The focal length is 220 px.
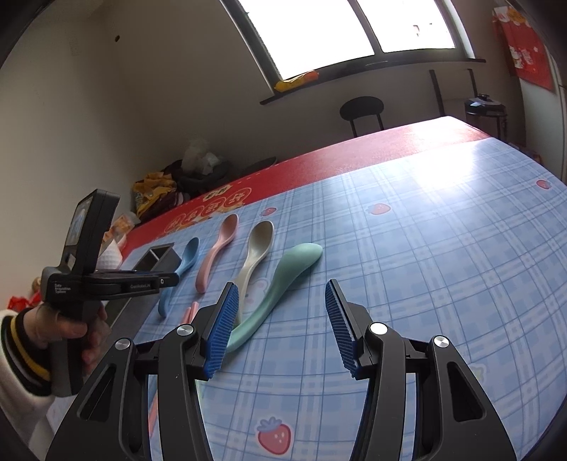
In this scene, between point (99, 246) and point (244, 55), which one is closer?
point (99, 246)

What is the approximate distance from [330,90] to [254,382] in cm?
127.8

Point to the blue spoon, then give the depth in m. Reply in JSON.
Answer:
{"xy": [188, 259], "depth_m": 0.332}

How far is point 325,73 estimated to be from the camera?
0.93m

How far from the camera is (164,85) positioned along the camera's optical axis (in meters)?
1.04

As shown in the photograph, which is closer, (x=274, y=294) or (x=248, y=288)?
(x=274, y=294)

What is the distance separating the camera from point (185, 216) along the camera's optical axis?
57.2 cm

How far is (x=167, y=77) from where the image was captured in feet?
3.30

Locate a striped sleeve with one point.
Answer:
(25, 358)

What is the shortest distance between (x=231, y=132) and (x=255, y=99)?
0.827ft

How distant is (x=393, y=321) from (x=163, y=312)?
26.6cm

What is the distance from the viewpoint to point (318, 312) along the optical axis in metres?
0.17

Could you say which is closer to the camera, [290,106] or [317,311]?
[317,311]

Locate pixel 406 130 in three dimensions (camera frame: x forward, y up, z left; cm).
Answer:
(41.2, 24.8, -30.2)

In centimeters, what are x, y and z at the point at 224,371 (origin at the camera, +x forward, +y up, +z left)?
(15.9, -11.7, 4.7)

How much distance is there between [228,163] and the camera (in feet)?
3.92

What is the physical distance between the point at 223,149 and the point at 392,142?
1.11 m

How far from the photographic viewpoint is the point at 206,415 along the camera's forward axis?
126 millimetres

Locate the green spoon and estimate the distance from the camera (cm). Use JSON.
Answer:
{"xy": [294, 262], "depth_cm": 21.1}

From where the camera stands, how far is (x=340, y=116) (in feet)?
3.50
